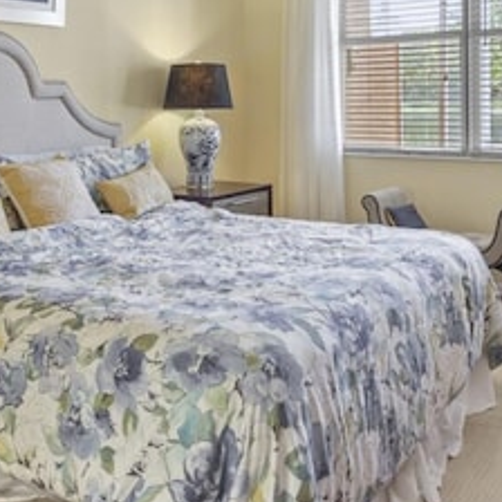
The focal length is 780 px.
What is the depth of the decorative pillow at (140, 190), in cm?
381.2
